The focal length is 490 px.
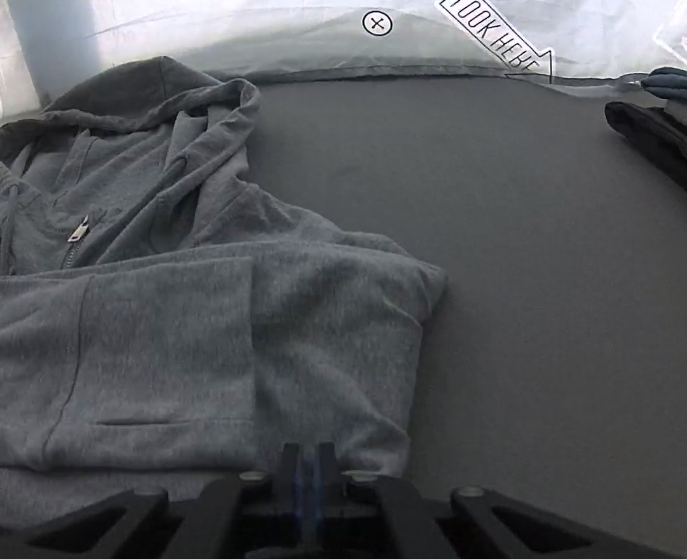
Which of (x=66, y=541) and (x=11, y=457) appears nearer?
(x=66, y=541)

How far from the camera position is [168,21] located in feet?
1.30

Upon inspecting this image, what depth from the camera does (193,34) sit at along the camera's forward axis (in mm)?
412

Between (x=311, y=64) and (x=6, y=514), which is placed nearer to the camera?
(x=6, y=514)

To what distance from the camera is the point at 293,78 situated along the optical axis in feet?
1.51

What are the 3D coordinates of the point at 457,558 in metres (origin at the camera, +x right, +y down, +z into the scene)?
(0.017, 0.040, 0.062)

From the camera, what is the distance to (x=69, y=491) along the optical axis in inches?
4.66

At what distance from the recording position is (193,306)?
155 mm

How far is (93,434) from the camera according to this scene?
126 mm

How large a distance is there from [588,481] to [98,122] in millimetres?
410

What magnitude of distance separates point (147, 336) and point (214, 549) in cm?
10.0

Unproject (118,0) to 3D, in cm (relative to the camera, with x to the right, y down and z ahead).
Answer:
(-20.6, -27.4, 37.3)

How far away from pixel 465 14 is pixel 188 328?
42.5cm

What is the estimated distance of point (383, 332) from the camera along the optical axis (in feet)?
0.54

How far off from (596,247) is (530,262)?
55 mm

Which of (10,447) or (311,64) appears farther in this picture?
(311,64)

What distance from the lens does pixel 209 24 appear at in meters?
0.41

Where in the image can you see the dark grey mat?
(533, 276)
